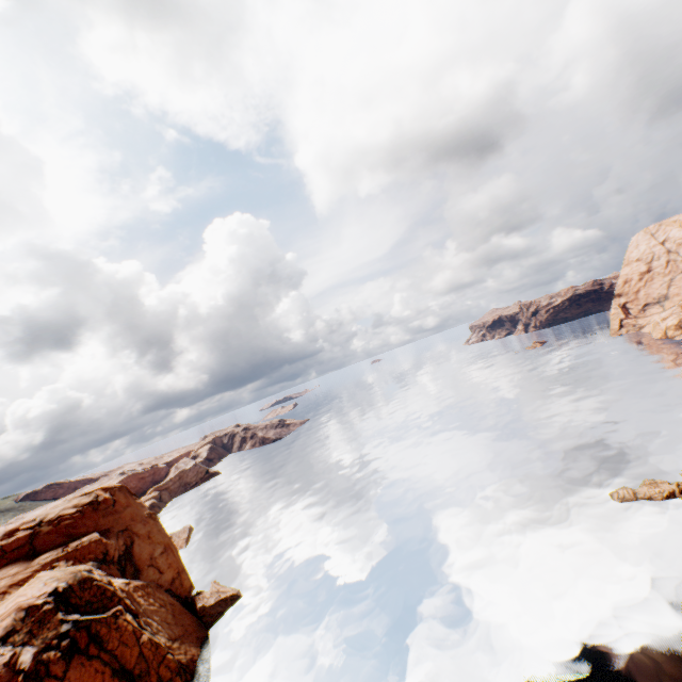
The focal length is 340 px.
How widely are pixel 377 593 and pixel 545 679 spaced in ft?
56.0

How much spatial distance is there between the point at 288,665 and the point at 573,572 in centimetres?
2715

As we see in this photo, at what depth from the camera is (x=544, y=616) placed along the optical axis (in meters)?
27.0

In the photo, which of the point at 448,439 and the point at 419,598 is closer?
the point at 419,598

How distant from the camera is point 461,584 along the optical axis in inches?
1307

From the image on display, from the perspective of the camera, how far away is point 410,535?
144 feet

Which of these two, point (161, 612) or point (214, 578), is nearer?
point (161, 612)

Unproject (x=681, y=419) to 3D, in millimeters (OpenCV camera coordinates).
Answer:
(46802, 10767, 46875)

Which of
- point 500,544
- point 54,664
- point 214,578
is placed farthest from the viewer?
point 214,578

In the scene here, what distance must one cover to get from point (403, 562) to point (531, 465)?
24203 millimetres

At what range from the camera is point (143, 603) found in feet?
122

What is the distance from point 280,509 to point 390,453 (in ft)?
85.7

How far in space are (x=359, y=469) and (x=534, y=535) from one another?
139ft

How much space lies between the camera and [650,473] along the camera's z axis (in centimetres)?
3859

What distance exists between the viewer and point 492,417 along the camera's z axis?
75062mm

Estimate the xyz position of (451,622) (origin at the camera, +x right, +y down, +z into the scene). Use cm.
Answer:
(957, 2446, 2959)

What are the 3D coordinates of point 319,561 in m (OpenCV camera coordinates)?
(-2.95, 29.72, 46.06)

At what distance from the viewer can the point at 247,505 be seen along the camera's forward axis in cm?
7819

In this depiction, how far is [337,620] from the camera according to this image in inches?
1363

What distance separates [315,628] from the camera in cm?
3469

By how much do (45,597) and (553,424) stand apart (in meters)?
69.6

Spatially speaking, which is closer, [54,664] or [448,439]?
[54,664]

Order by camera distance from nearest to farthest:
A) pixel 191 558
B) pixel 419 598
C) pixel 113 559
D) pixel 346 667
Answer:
pixel 346 667, pixel 419 598, pixel 113 559, pixel 191 558
